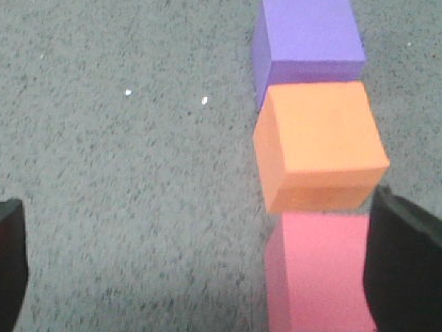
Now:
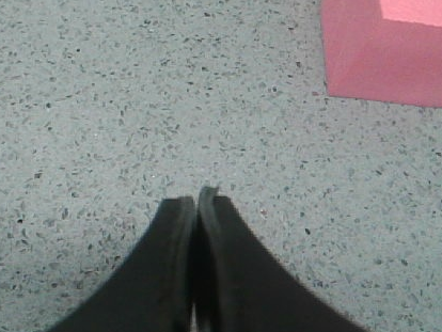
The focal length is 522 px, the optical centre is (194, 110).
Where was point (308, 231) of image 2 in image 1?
out of view
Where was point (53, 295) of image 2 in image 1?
out of view
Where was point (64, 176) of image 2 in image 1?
out of view
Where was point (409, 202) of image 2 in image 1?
out of view
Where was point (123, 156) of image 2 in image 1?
out of view
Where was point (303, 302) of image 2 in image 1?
on the gripper
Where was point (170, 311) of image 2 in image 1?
on the gripper
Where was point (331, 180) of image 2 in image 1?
out of view
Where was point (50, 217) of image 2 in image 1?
out of view
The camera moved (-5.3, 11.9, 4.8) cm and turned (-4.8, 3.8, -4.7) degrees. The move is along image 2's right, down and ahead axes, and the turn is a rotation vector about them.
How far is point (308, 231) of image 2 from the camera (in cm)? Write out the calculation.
In image 1: out of view, so can't triangulate
Depth by eye ~ 21.8 cm
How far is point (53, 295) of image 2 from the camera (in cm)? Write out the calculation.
In image 1: out of view, so can't triangulate
Depth by eye ~ 19.2 cm
